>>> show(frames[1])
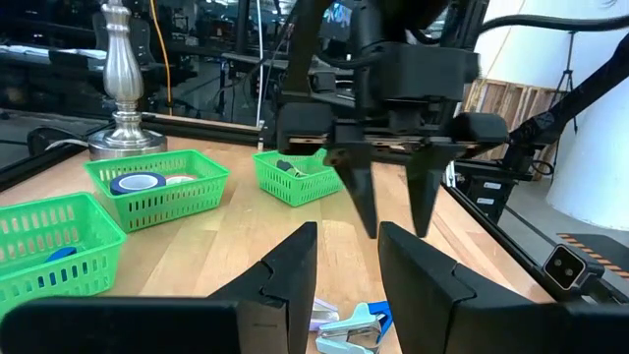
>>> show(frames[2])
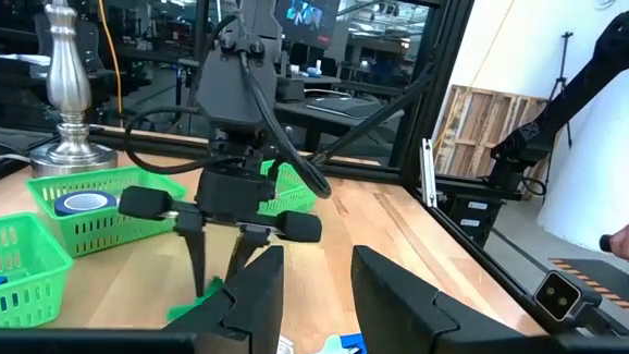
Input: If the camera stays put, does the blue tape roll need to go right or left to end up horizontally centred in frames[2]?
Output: Right.
